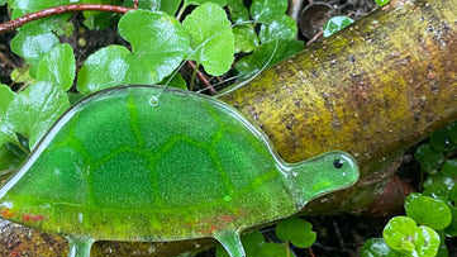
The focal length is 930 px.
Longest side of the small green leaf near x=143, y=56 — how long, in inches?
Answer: approx. 1.9 inches
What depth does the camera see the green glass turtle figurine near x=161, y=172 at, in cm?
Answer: approx. 32.0 centimeters
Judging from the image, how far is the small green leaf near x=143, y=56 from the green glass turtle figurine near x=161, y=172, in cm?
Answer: approx. 6.4 centimeters
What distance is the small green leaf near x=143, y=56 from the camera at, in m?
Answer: approx. 0.364 meters
